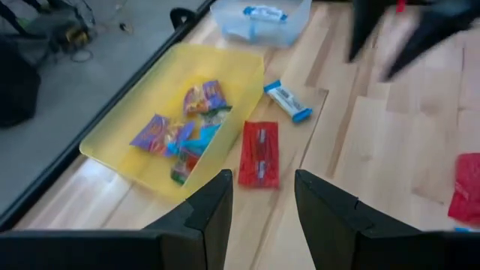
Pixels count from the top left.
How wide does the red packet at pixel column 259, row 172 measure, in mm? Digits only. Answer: 53
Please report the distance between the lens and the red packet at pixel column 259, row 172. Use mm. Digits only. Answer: 331
